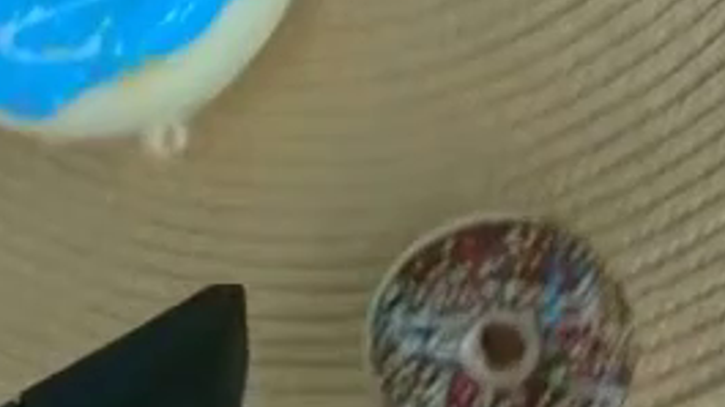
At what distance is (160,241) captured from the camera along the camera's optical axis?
0.18 meters

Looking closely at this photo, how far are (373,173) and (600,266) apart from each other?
47 mm

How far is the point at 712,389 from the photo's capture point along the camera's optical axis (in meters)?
0.17

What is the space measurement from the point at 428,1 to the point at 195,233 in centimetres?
6.3

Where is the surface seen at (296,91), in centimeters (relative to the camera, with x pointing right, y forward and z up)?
(-1.2, 17.2, 2.2)

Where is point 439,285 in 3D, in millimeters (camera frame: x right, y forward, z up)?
(13, 154, -14)

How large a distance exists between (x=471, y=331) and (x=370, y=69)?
2.10 inches

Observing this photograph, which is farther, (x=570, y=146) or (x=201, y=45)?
(x=570, y=146)

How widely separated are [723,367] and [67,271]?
12.8 centimetres

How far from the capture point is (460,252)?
0.15m

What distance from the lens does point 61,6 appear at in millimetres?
145

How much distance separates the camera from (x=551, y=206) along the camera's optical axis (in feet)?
0.55

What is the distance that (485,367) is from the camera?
153 millimetres

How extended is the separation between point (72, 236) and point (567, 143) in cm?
9.7

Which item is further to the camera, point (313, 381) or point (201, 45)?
point (313, 381)

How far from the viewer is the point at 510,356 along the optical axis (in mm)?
152

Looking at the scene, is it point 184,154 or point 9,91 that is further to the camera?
point 184,154

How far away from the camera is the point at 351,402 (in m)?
0.17

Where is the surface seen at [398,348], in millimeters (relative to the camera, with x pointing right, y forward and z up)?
(6, 155, -25)

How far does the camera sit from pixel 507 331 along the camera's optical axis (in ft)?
0.50

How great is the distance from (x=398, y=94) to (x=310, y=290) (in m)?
0.04
